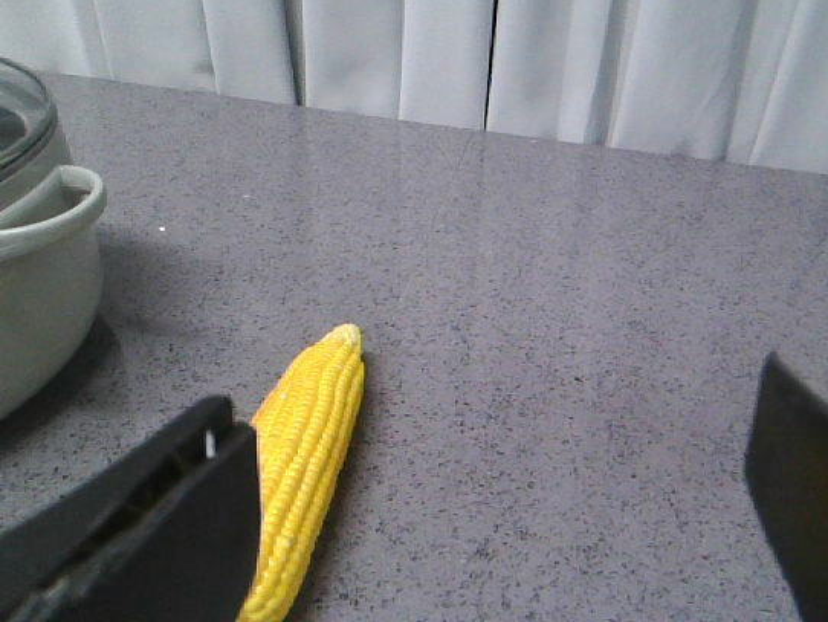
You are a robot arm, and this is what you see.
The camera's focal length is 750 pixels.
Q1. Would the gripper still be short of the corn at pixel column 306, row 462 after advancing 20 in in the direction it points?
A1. no

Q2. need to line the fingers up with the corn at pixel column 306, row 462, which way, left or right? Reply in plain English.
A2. For alignment with the corn at pixel column 306, row 462, the direction of travel is left.

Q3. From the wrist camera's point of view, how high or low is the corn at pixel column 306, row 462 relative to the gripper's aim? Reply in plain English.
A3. The up/down offset of the corn at pixel column 306, row 462 from the tool axis, in the tool frame, is 5.5 in down.

